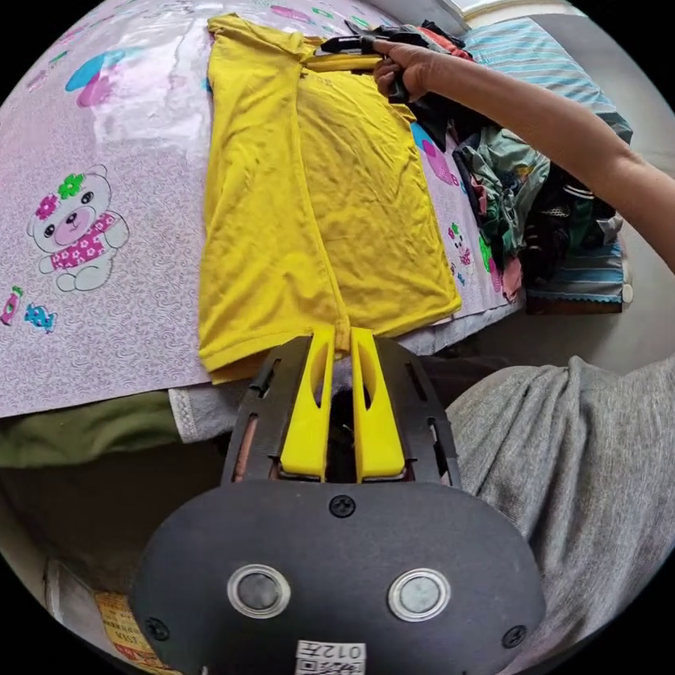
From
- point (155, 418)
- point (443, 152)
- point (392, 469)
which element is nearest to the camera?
point (392, 469)

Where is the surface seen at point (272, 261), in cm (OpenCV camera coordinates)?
(-6.2, -7.1, 20.2)

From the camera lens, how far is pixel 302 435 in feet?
0.231

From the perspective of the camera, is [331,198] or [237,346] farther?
[331,198]

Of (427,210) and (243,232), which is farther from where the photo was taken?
(427,210)

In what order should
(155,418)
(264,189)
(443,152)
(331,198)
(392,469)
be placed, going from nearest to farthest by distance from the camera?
(392,469) < (155,418) < (264,189) < (331,198) < (443,152)

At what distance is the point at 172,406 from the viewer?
162 mm

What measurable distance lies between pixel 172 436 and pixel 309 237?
23.5cm

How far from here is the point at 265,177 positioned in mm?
197

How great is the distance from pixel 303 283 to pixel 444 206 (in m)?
0.423

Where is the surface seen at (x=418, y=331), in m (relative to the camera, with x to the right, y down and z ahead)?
(0.128, -0.010, 0.346)

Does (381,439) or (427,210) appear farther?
(427,210)

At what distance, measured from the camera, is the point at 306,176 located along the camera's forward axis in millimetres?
226

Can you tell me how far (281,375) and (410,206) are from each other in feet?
1.231

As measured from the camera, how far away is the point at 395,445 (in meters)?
0.068

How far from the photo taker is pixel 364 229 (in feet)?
0.893

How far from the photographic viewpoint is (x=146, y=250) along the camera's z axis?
14.5 centimetres

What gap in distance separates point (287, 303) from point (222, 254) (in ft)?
0.247

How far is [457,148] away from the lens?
47.7 cm

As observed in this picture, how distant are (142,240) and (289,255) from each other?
14.1 cm

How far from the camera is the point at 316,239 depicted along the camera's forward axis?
0.219m

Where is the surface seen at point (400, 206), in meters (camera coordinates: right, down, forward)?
(0.102, -0.211, 0.321)

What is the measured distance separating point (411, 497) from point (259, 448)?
4.7cm
